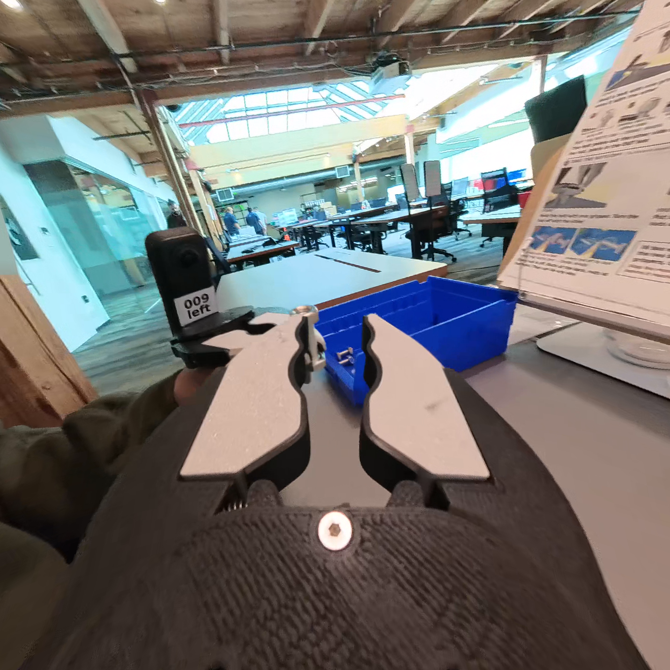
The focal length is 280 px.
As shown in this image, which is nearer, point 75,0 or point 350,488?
point 350,488

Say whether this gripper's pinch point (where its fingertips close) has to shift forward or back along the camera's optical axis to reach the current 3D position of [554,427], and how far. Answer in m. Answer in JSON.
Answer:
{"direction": "forward", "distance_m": 0.173}

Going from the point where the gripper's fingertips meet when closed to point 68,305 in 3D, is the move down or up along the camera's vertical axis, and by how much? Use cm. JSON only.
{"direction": "up", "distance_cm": 39.9}

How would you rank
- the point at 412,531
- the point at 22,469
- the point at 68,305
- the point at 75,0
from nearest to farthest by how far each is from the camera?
the point at 412,531 → the point at 22,469 → the point at 75,0 → the point at 68,305

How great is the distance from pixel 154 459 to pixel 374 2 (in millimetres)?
5947

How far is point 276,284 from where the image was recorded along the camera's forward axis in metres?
1.14

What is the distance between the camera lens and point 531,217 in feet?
1.41

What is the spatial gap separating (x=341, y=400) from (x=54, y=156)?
5.77m

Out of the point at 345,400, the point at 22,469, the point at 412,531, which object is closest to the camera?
the point at 412,531

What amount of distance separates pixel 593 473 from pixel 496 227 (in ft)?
7.14

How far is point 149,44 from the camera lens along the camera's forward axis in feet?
11.80

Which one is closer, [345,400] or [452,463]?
[452,463]

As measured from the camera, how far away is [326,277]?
3.558 feet

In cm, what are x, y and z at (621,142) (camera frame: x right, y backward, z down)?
(34.6, -34.0, -23.2)

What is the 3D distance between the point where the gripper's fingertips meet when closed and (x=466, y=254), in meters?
4.62

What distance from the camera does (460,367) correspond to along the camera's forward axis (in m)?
0.44

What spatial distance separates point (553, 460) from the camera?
28.4 cm

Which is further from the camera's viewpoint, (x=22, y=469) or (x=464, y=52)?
(x=464, y=52)

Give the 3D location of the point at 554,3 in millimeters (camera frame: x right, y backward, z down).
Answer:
(3507, -4488, -5290)

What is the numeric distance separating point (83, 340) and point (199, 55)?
4.28m

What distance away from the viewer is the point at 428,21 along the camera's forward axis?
4483mm

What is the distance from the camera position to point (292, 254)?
10.694 feet

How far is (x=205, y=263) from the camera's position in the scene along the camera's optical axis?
0.829 ft

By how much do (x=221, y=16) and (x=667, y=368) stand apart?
190.10 inches

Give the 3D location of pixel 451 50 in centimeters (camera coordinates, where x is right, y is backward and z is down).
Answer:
(198.7, -480.0, -486.0)

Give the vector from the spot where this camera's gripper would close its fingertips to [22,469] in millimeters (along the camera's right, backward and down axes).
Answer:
(-299, -124, 136)

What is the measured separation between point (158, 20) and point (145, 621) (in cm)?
535.7
